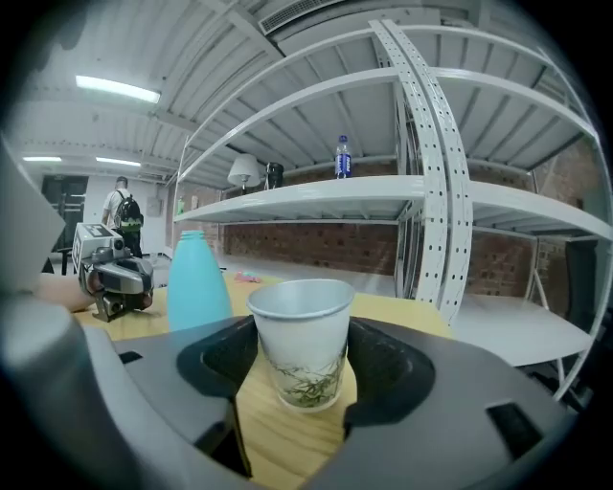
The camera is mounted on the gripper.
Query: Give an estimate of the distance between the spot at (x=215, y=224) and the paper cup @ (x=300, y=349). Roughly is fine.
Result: approx. 87 inches
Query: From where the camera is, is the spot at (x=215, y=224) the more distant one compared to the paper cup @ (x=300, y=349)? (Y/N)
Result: Y
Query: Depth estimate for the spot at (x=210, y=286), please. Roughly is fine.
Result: approx. 5 inches
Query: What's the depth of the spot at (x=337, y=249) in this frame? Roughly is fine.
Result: approx. 40 inches
